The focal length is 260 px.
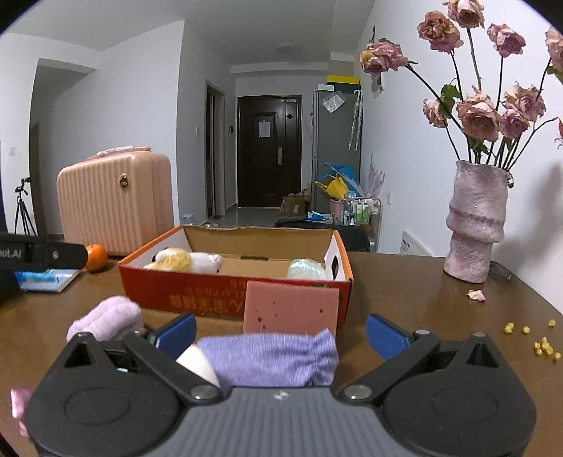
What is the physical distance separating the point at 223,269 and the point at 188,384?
44.4 centimetres

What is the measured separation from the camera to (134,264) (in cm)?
36.0

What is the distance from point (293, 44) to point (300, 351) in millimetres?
4088

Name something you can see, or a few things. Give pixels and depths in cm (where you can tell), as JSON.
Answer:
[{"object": "vase", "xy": [475, 225], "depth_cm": 39.1}, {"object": "plush toy", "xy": [187, 260], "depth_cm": 34.7}, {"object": "pink sponge", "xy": [290, 308], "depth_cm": 26.9}, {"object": "clear crinkled bag", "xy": [306, 269]}, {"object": "purple sock", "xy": [274, 359], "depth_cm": 21.7}]

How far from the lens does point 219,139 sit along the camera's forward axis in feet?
12.146

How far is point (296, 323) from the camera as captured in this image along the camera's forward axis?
0.265m

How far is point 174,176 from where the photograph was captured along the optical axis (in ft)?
8.405

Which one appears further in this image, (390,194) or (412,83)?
(390,194)

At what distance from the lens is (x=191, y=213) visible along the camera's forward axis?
305.7cm

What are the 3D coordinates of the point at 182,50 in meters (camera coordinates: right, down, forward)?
(-1.097, -2.216, 2.059)

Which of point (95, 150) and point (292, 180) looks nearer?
point (95, 150)

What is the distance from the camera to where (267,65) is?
3.650 metres

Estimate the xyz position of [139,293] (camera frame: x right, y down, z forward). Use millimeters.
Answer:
(-208, 58, 337)

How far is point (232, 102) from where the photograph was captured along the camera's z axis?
13.076 feet

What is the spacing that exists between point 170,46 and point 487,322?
332.3 cm

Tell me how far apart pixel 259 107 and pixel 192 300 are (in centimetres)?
471.8

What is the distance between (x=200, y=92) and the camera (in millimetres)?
2760

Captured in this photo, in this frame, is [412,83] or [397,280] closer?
[397,280]
